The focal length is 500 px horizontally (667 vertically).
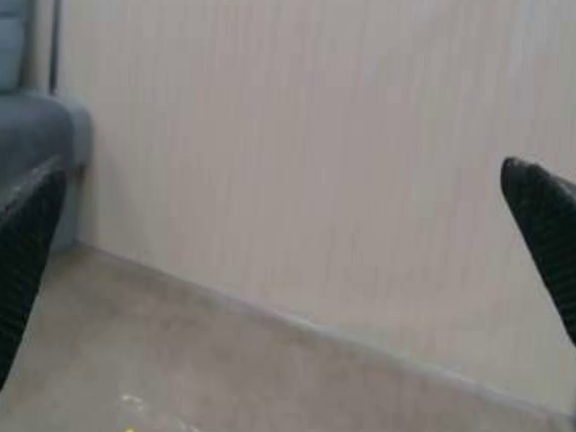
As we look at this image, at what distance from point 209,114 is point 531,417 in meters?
0.839

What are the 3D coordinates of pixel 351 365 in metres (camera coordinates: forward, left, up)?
(1.105, -0.132, -0.237)

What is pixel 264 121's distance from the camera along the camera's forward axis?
3.704ft

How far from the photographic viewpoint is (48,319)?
0.973m

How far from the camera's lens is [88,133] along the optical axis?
3.967 ft

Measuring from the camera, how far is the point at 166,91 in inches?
45.89

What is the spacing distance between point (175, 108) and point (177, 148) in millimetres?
72

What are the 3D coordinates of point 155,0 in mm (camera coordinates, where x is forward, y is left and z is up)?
(1129, 313, 381)

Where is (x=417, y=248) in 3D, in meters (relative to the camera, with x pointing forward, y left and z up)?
(1.111, -0.276, -0.050)

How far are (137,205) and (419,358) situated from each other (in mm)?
720

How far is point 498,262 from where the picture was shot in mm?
1080

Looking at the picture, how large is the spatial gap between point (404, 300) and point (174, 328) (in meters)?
0.501

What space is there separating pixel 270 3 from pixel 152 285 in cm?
56.6

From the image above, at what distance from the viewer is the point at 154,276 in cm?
122.3

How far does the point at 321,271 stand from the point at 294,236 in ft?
0.282

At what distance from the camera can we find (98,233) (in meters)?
1.273

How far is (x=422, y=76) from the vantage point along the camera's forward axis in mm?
1038

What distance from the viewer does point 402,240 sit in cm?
111.5
